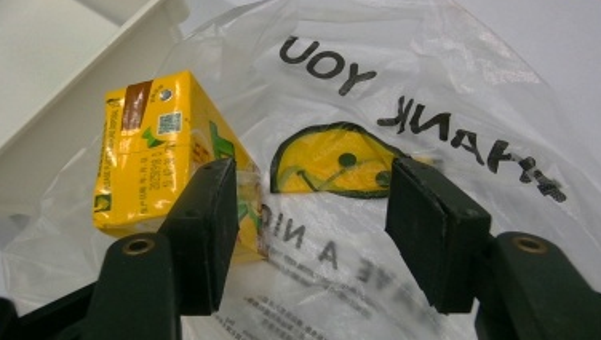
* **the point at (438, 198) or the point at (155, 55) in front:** The point at (438, 198)
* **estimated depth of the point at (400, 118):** 9 inches
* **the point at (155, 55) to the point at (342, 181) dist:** 6 inches
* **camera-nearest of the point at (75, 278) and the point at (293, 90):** The point at (75, 278)
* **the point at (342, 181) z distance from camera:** 9 inches
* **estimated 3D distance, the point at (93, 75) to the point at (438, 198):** 8 inches
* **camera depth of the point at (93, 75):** 8 inches
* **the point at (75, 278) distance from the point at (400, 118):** 9 inches
